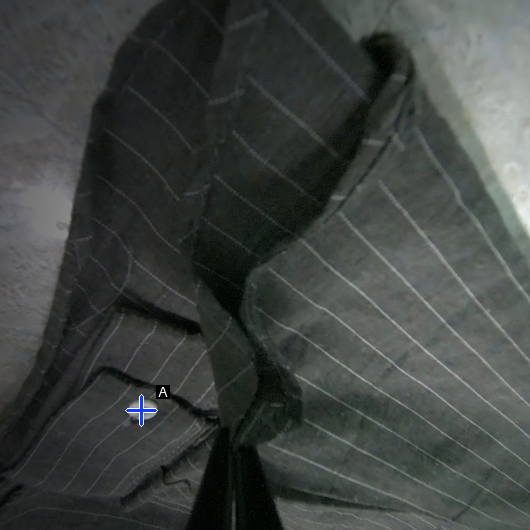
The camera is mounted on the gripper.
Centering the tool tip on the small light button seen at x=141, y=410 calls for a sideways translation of 1.4 in to the left.
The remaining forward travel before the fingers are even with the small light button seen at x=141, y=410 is 0.9 in.
